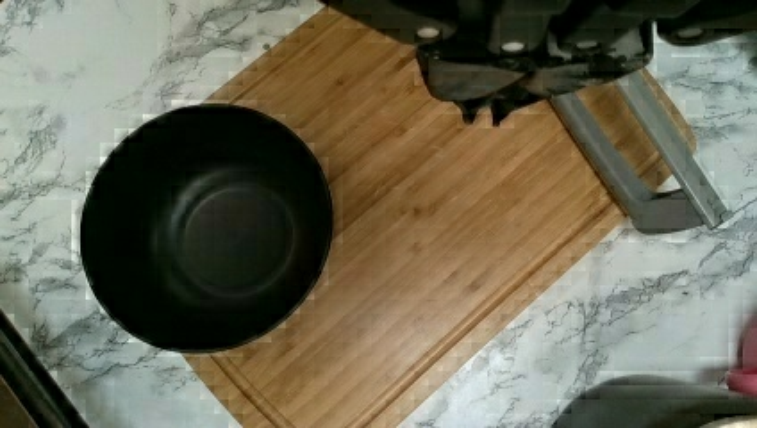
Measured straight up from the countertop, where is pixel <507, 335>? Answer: Its height is 0 millimetres.
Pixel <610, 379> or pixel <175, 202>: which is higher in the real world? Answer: Pixel <175, 202> is higher.
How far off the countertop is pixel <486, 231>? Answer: It's 19 millimetres up.
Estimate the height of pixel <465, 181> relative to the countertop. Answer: Its height is 19 millimetres.
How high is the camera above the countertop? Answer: It's 441 millimetres up.
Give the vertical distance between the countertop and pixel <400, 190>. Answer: Its height is 18 millimetres.
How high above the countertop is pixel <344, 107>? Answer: It's 17 millimetres up.
